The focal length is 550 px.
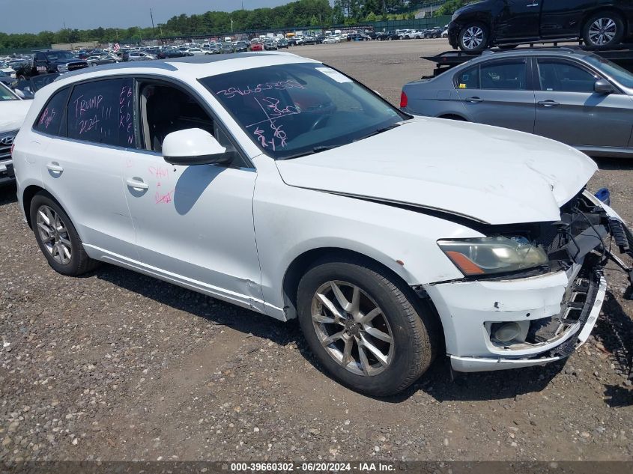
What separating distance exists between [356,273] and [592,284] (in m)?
1.43

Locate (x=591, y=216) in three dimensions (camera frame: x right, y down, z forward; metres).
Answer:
(1.63, -0.12, 3.27)

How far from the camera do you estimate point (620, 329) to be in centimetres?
358

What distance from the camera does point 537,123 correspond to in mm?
7277

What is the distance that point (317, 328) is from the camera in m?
3.22

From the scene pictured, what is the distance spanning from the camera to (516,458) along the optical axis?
8.72 feet

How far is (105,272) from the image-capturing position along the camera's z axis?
5176mm

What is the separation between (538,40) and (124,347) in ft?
30.9

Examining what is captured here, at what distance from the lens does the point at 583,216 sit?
3.18 meters

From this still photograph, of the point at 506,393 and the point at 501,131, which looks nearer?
the point at 506,393

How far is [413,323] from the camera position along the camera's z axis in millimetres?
2750

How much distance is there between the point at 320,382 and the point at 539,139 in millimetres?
2203

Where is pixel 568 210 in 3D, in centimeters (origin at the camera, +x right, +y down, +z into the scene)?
(145, -15, 316)

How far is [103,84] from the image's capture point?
4.24 metres

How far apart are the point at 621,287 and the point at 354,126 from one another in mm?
2320

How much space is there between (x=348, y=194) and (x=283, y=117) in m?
0.97

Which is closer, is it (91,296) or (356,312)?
(356,312)

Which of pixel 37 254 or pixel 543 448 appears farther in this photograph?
pixel 37 254

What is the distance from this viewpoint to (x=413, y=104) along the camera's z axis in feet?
26.7

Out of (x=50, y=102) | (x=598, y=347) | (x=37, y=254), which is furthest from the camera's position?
(x=37, y=254)

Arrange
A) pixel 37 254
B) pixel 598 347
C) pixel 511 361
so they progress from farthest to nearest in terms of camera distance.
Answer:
pixel 37 254 → pixel 598 347 → pixel 511 361

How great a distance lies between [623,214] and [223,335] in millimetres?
4120

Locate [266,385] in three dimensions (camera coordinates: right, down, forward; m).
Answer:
(-0.31, 0.90, 3.36)
